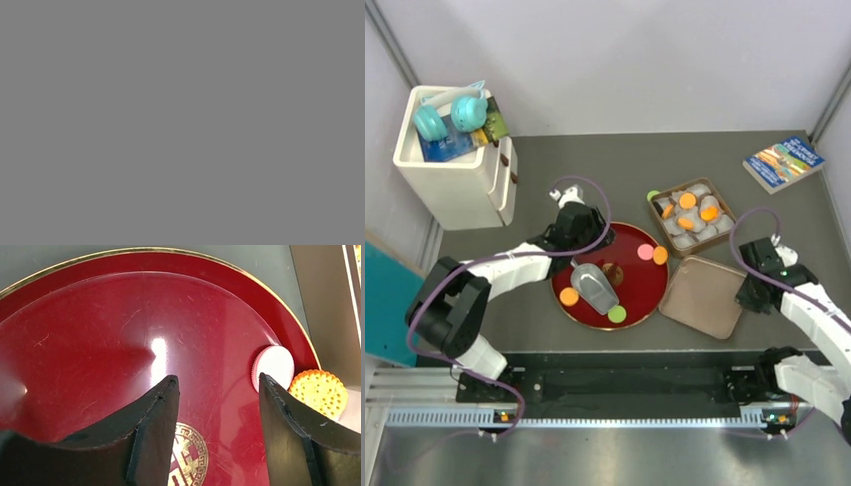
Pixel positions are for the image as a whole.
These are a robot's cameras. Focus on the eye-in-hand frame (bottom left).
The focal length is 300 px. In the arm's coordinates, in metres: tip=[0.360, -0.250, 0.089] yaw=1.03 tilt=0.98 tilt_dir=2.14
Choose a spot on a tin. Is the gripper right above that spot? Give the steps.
Tin: pixel (318, 267)
Where the gripper would land: (162, 368)
Gap right in the image ≈ 0.127 m
Gap up in the image ≈ 0.080 m
Image right, in the arm's axes = (cos(yaw), sin(yaw)) = (cos(1.03), sin(1.03)) = (0.515, 0.857)
Image up, in the arm's axes = (-sin(yaw), cos(yaw)) = (-0.857, 0.515)
Move = gap right · image right + gap up · image up = 0.127 · (0.515, 0.857) + 0.080 · (-0.857, 0.515) = (-0.003, 0.150) m
Target = tip + move = (0.360, -0.250) + (-0.003, 0.150) = (0.357, -0.100) m
Length of the move = √((-0.003)² + 0.150²) = 0.150 m
Lined up (within 0.02 m)? 0.150 ≥ 0.02, so no
